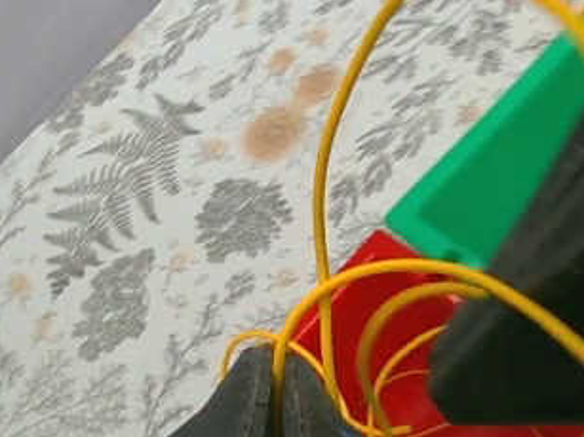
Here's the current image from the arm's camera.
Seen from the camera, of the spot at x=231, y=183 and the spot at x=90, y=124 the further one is the spot at x=90, y=124.
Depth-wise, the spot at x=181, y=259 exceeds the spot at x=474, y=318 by 0.310 metres.
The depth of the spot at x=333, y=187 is 0.420 metres.
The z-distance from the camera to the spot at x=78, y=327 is 0.442 metres.
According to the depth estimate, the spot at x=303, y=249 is 0.406 metres from the camera.
